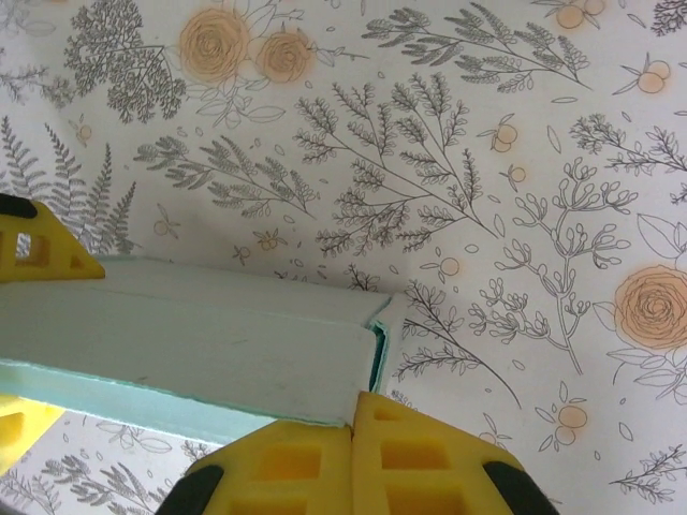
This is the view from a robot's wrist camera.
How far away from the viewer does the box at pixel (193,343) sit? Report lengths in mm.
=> Its depth is about 99 mm.
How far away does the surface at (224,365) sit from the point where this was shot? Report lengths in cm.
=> Looks like 9 cm.
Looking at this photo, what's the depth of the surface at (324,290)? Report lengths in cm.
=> The camera is 20 cm from the surface at (324,290).
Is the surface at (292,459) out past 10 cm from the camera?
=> No
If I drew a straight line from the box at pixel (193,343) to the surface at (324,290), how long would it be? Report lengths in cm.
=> About 11 cm apart.
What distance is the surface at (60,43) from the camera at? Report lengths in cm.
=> Around 24 cm.
